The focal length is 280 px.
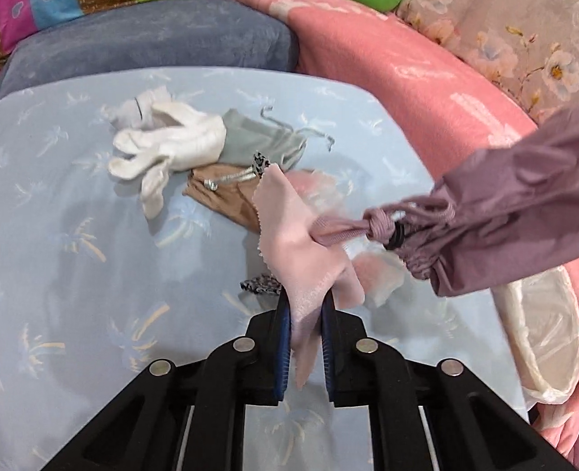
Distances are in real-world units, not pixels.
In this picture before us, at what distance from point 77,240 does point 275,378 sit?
202 mm

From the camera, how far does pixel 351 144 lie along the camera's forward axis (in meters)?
0.314

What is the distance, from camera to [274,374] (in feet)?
0.233

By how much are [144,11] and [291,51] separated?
17.09 inches

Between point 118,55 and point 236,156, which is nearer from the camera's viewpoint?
point 236,156

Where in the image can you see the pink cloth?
(302,237)

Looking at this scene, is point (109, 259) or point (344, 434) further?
point (109, 259)

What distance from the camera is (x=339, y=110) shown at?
13.83 inches

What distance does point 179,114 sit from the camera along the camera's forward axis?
0.724 ft

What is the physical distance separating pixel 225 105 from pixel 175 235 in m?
0.180

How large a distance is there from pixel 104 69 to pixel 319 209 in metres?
0.460

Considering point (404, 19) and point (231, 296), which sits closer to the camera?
point (231, 296)

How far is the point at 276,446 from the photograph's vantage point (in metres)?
0.142

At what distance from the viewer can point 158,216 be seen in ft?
0.678

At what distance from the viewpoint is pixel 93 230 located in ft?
0.603

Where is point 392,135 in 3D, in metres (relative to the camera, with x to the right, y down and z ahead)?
(0.146, -0.143, 0.357)

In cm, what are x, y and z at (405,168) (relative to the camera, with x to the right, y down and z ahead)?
(14.7, -8.5, 32.1)

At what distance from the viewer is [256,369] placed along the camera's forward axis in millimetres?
73
